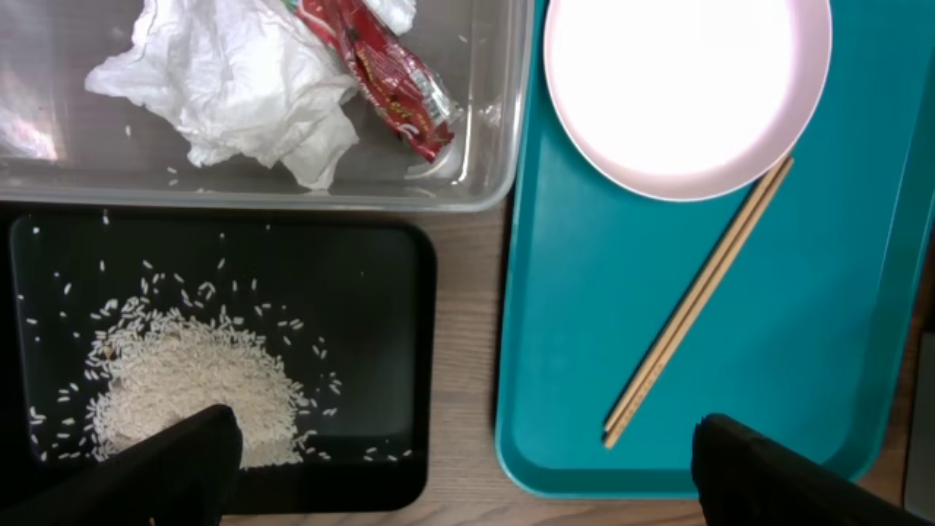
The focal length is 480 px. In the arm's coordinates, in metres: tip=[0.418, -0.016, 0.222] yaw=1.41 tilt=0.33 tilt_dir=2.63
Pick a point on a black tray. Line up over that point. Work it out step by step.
Black tray: at (348, 271)
Where the gripper would land: (427, 267)
Gap right in the image ≈ -0.052 m
Gap up in the image ≈ -0.002 m
Image right, in the arm's axes = (cos(yaw), sin(yaw)) = (cos(1.41), sin(1.41)) = (0.160, 0.987)
Image up, in the arm's axes = (-sin(yaw), cos(yaw)) = (-0.987, 0.160)
Move = gap right × image right + gap up × image up = -0.052 × (0.160, 0.987) + (-0.002) × (-0.987, 0.160) = (-0.006, -0.052) m
Goal = tip + move = (0.418, -0.016) + (-0.006, -0.052) = (0.412, -0.068) m
Length of the move = √((-0.006)² + (-0.052)²) = 0.052 m
Already lined up (within 0.02 m)? 0.052 ≥ 0.02, so no
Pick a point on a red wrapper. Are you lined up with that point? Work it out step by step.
Red wrapper: at (401, 86)
Where the gripper would land: (427, 267)
Gap right in the image ≈ -0.016 m
Gap up in the image ≈ 0.108 m
Image right, in the arm's axes = (cos(yaw), sin(yaw)) = (cos(1.41), sin(1.41)) = (0.160, 0.987)
Image up, in the arm's axes = (-sin(yaw), cos(yaw)) = (-0.987, 0.160)
Move = gap right × image right + gap up × image up = -0.016 × (0.160, 0.987) + 0.108 × (-0.987, 0.160) = (-0.109, 0.001) m
Goal = tip + move = (0.418, -0.016) + (-0.109, 0.001) = (0.309, -0.015) m
Length of the move = √((-0.109)² + 0.001²) = 0.109 m
Lined up (within 0.02 m)? 0.109 ≥ 0.02, so no
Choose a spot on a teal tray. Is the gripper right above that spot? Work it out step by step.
Teal tray: at (783, 363)
Where the gripper would land: (427, 267)
Gap right in the image ≈ 0.269 m
Gap up in the image ≈ -0.076 m
Image right, in the arm's axes = (cos(yaw), sin(yaw)) = (cos(1.41), sin(1.41)) = (0.160, 0.987)
Image up, in the arm's axes = (-sin(yaw), cos(yaw)) = (-0.987, 0.160)
Move = gap right × image right + gap up × image up = 0.269 × (0.160, 0.987) + (-0.076) × (-0.987, 0.160) = (0.118, 0.253) m
Goal = tip + move = (0.418, -0.016) + (0.118, 0.253) = (0.536, 0.237) m
Length of the move = √(0.118² + 0.253²) = 0.279 m
Lined up (within 0.02 m)? 0.279 ≥ 0.02, so no
